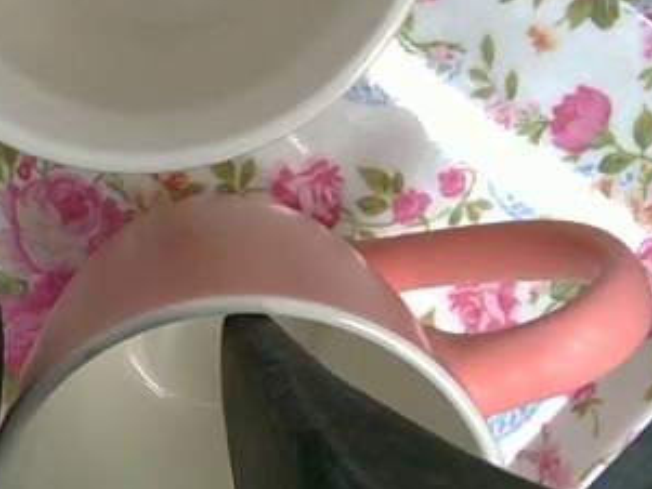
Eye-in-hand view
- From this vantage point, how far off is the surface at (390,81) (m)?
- about 0.231 m
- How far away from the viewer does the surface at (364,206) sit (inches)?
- about 9.4 in
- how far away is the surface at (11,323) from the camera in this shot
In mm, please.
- about 236 mm
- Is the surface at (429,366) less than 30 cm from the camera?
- yes
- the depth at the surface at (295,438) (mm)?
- about 90 mm
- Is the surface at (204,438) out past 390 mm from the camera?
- no
